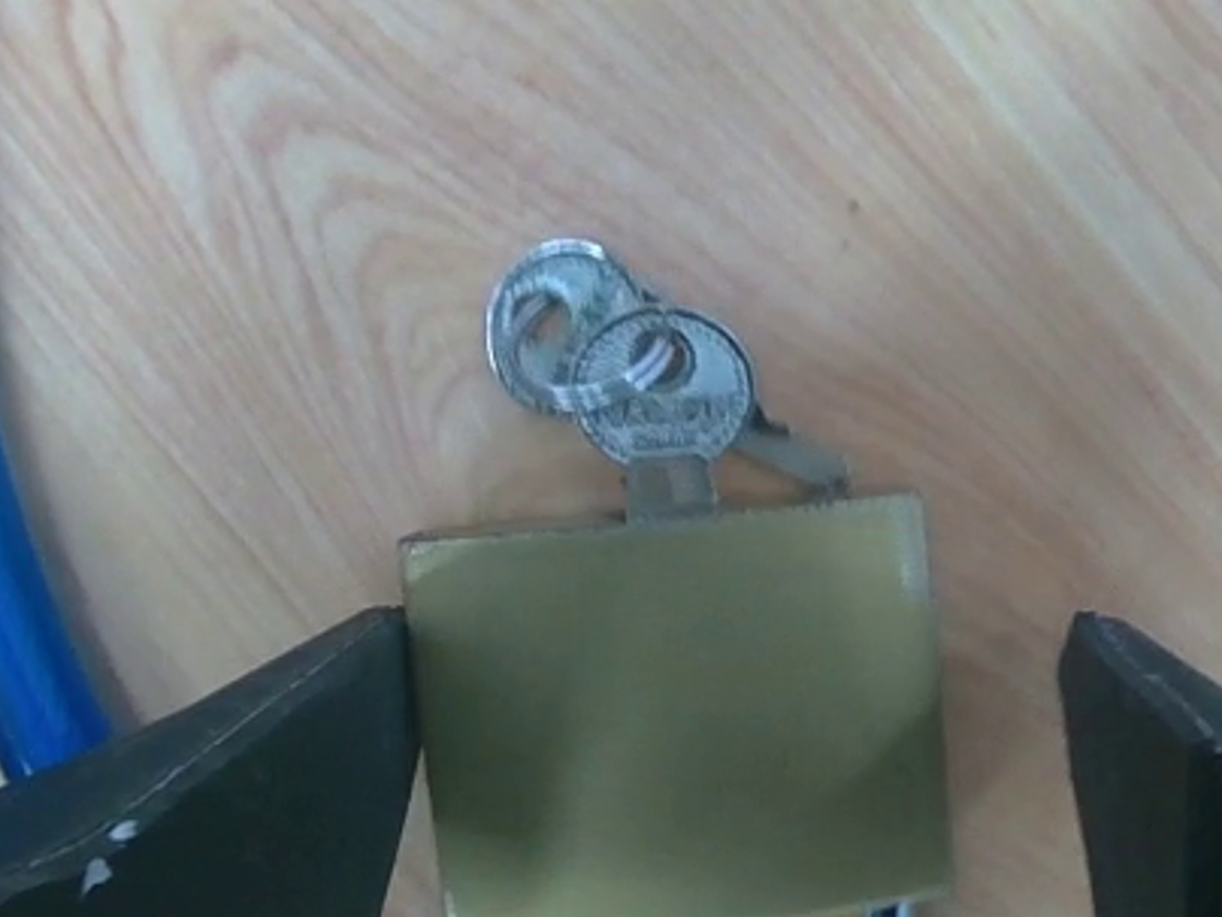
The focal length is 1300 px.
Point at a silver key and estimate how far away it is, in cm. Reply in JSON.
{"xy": [666, 428], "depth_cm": 14.7}
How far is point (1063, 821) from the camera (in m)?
0.155
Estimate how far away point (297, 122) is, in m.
0.147
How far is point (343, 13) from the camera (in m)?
0.146
